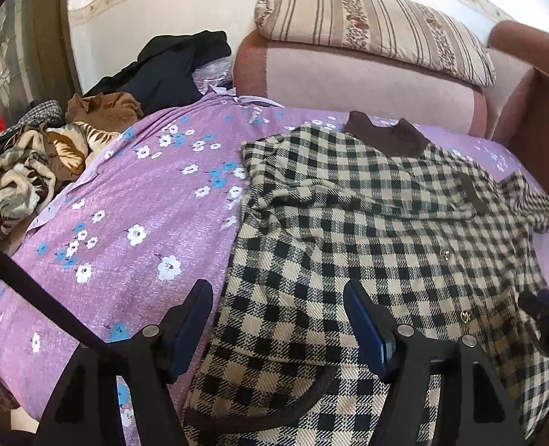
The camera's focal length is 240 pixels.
1. Which is nearer to us in this shot, the point at (283, 192) or the point at (299, 143)? Tell me briefly.
That's the point at (283, 192).
2. What's the z-distance of the point at (406, 290) from the camera (m)? Tell me briefly.
I'd say 0.197 m.
3. Say which is more distant from the camera: the point at (241, 311) or the point at (213, 376). Tell me briefly.
The point at (241, 311), I'd say.
4. Check which of the point at (275, 100) and the point at (97, 249) is farther from the camera. Tell me briefly.
My answer is the point at (275, 100).
5. Please estimate how far the point at (241, 311) lies from the point at (299, 143). [m] Tell me briefly.
About 0.227 m.
